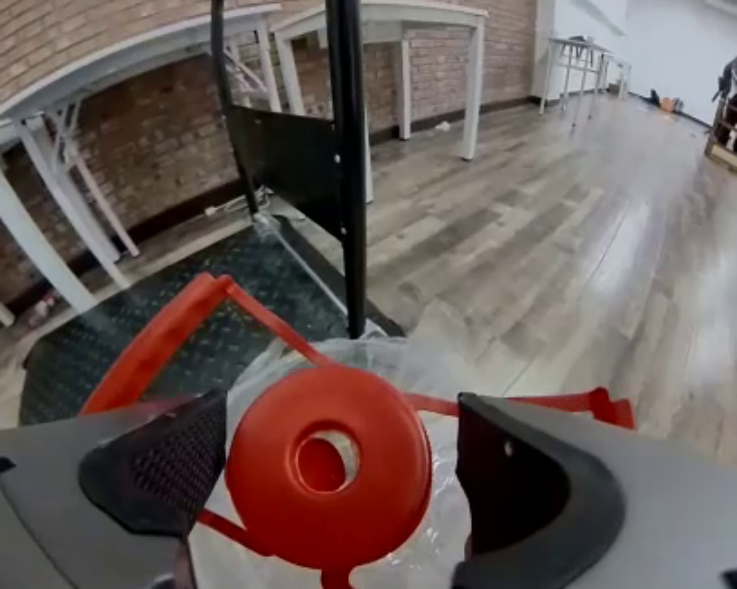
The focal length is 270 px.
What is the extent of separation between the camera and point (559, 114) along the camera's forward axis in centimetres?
216.4

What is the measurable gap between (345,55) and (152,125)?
120.2cm

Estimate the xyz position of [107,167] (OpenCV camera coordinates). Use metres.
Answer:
(-1.095, -0.524, 0.770)

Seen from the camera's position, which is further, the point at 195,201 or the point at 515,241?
the point at 195,201

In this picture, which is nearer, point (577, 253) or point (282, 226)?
point (282, 226)

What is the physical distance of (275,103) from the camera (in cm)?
71.2

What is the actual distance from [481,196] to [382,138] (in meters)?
0.853

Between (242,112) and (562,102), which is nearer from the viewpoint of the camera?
(242,112)

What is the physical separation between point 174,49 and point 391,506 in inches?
36.29

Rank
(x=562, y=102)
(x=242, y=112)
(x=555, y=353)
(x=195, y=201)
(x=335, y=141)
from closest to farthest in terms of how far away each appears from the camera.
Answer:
(x=335, y=141), (x=242, y=112), (x=555, y=353), (x=195, y=201), (x=562, y=102)

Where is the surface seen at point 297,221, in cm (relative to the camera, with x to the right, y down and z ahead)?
(-29.0, -29.9, 106.3)

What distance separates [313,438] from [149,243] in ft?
4.718

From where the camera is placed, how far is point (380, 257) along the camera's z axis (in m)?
0.889

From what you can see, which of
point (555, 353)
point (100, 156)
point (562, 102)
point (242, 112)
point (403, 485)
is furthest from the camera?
point (562, 102)

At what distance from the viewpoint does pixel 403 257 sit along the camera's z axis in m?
0.883

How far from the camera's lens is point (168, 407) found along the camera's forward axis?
0.062 meters

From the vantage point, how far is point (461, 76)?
1.678m

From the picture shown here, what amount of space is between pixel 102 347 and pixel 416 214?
3.615 feet

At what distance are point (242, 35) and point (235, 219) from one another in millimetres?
841

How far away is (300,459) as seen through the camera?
77mm

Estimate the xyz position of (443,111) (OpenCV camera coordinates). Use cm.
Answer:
(59.8, -135.5, 177.8)

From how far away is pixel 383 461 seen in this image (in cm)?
7.4

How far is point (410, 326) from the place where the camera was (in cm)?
71.1
